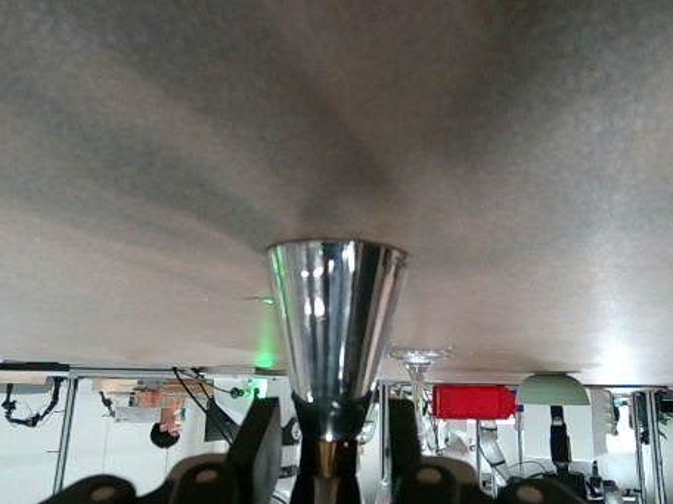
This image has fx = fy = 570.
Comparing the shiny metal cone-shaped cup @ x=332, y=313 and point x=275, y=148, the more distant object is the shiny metal cone-shaped cup @ x=332, y=313.
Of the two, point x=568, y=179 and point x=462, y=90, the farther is point x=568, y=179.
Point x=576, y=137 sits 0.079 meters from the camera.
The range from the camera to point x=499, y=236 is 0.132 meters.
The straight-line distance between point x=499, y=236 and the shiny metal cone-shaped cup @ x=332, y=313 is 0.044 meters.
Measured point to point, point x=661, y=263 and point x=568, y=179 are 0.078 meters apart.
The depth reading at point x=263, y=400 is 0.161 meters.
